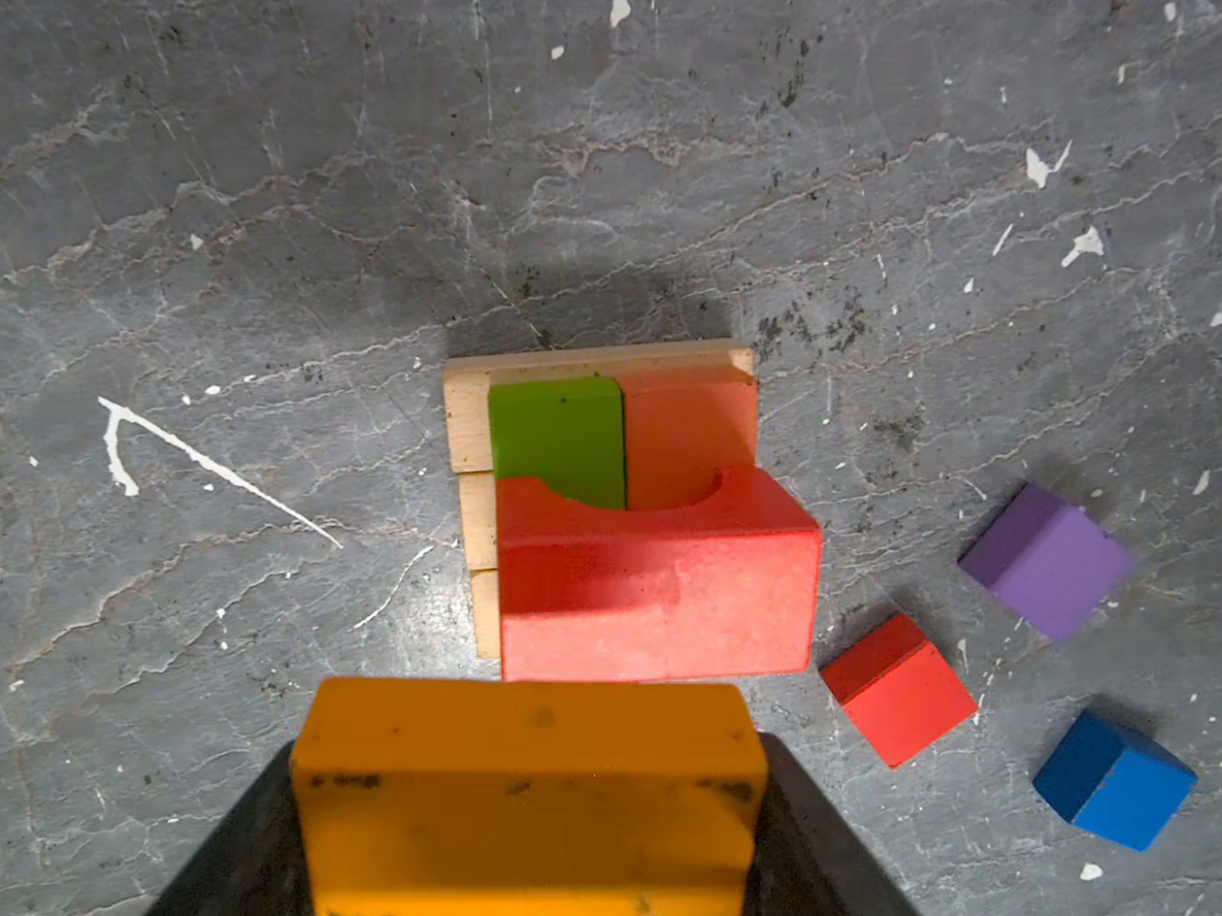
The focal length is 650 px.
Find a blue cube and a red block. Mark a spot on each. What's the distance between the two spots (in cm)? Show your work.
Blue cube: pixel (1112, 782), depth ≈ 19.7 cm
Red block: pixel (893, 680), depth ≈ 18.3 cm
Offset in the image plane ≈ 8.1 cm
Depth offset = 19.7 - 18.3 = 1.4 cm
Distance = √(offset in the image plane² + depth offset²) = √(8.1² + 1.4²) = 8.2 cm
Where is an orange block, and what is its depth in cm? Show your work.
Position in the image: (692, 409)
Edges: (625, 442), (757, 432)
Size in pixels = √((757 - 625)² + (442 - 432)²) = 132 px
Actual size ≈ 3.0 cm
Depth = focal length × actual size / size in pixels = 650 × 3.0 / 132 = 14.8 cm
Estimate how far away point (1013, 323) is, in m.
0.174
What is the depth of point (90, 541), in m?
0.176
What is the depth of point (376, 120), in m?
0.153
